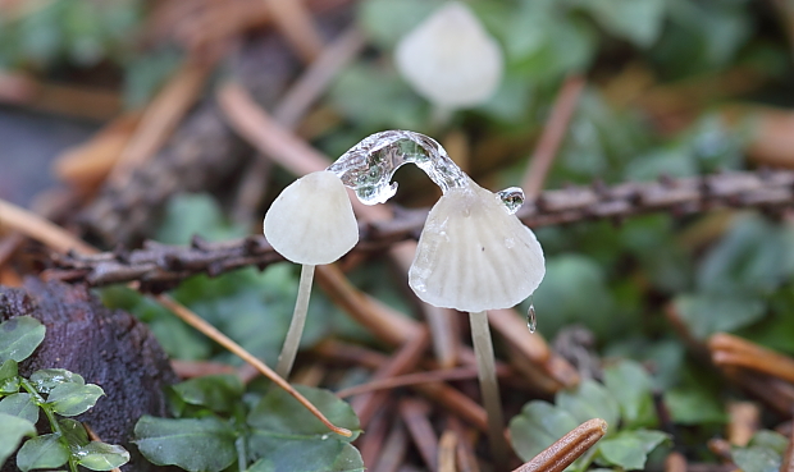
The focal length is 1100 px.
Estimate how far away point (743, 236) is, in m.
0.070
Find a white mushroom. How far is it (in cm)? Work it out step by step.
Location: (478, 275)
Edge pixels: (470, 180), (501, 467)
Size in the image = √((501 - 470)² + (467 - 180)²) = 289 px
Real size ≈ 1.2 cm
Depth = focal length × real size / size in the image = 1100 × 1.2 / 289 = 4.6 cm
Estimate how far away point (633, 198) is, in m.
0.063
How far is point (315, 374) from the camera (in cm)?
6.3
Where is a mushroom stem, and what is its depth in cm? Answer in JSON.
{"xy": [296, 322], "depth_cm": 5.2}
